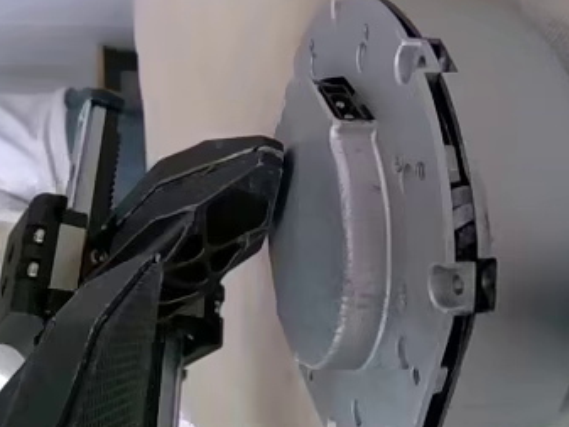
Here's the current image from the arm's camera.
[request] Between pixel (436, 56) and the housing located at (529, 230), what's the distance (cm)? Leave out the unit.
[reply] 2.6
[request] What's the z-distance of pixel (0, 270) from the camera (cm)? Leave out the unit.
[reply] 18.3
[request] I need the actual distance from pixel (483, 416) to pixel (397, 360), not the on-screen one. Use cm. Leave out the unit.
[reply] 1.4
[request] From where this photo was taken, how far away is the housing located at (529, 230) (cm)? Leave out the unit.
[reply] 8.4
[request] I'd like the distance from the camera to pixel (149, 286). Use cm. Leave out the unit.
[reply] 9.7
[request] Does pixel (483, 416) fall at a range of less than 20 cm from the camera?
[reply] yes
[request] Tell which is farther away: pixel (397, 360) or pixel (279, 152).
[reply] pixel (279, 152)
